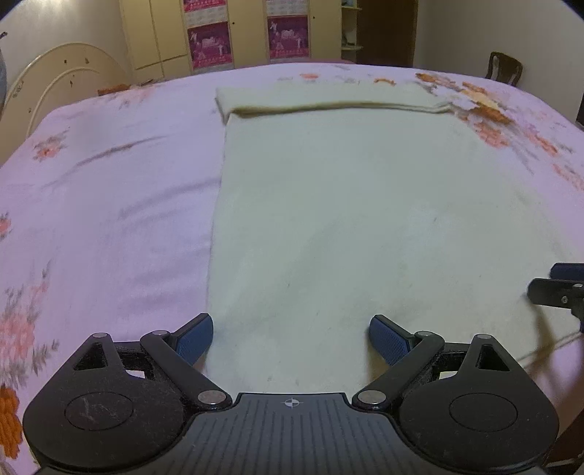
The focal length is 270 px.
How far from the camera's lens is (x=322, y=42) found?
7.093ft

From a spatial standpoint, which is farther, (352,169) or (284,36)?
(284,36)

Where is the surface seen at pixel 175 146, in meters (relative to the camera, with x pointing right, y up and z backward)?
(-0.148, 0.134, -0.305)

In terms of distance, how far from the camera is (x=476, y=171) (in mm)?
254

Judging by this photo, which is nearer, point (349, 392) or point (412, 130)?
point (349, 392)

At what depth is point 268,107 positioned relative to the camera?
0.36 metres

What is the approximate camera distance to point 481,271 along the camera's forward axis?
164 mm

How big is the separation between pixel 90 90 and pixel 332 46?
2.29m

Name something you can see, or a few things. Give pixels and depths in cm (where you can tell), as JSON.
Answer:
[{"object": "pink floral bedsheet", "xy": [110, 219], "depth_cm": 21.9}, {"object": "cream cloth", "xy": [329, 205], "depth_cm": 21.3}, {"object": "narrow band", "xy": [329, 99]}]

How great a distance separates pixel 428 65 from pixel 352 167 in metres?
3.81

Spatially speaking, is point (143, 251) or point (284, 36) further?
point (284, 36)

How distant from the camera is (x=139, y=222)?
21.3cm

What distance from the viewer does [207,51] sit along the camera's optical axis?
2015 millimetres

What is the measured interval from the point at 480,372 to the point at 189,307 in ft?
0.50

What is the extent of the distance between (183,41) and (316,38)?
1.32m

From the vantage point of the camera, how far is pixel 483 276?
0.16 meters

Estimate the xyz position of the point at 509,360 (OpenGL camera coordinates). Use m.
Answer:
(0.074, -0.036, -0.065)

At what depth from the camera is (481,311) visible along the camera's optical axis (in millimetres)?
143
